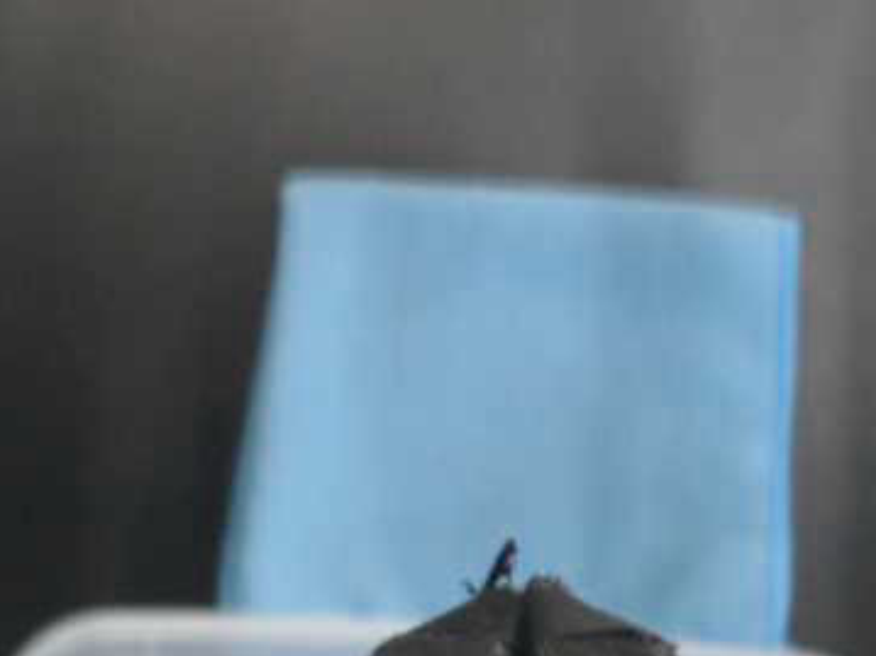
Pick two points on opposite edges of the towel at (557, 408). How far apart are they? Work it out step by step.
Physical span ≈ 14.6 cm
Edge pixels: (255, 388), (790, 424)
Span in the image = √((790 − 255)² + (424 − 388)²) = 536 px
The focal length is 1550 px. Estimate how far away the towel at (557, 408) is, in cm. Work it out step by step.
Depth = focal length × physical span / span in the image = 1550 × 14.6 / 536 = 42.2 cm
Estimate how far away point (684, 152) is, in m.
0.450
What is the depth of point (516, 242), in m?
0.436
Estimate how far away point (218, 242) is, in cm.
43.8
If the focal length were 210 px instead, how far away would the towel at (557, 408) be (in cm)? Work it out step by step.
Depth = focal length × physical span / span in the image = 210 × 14.6 / 536 = 5.7 cm
